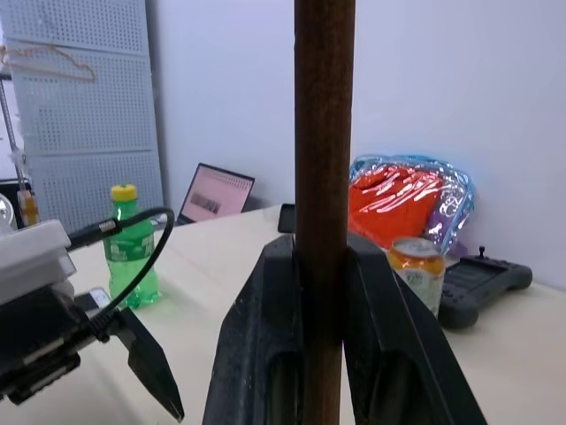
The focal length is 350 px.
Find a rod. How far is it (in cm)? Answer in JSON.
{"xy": [323, 21], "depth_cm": 6.7}
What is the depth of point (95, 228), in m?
0.19
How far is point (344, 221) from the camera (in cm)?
7.9
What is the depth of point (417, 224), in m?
0.64
